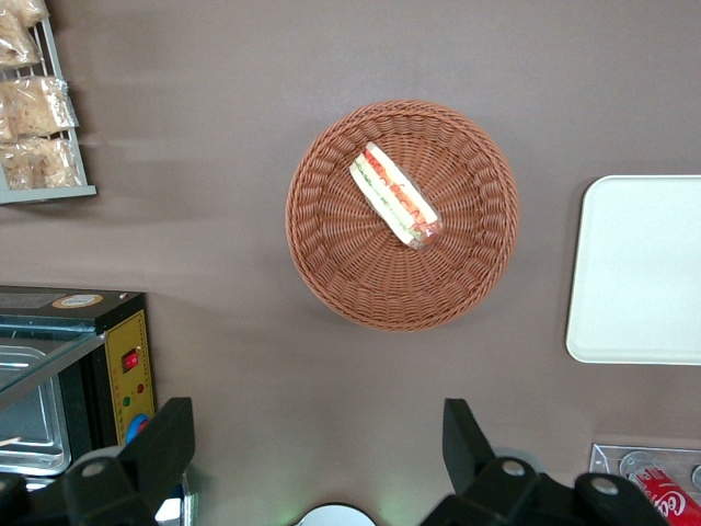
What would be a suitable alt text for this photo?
A gripper's view of a grey table with a wrapped sandwich in a round wicker basket, a white tray and a small toaster oven.
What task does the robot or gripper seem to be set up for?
It seems to be set up for picking up and moving food items on a table.
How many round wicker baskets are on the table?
There is one round wicker basket.
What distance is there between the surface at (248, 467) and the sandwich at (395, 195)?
20.5 inches
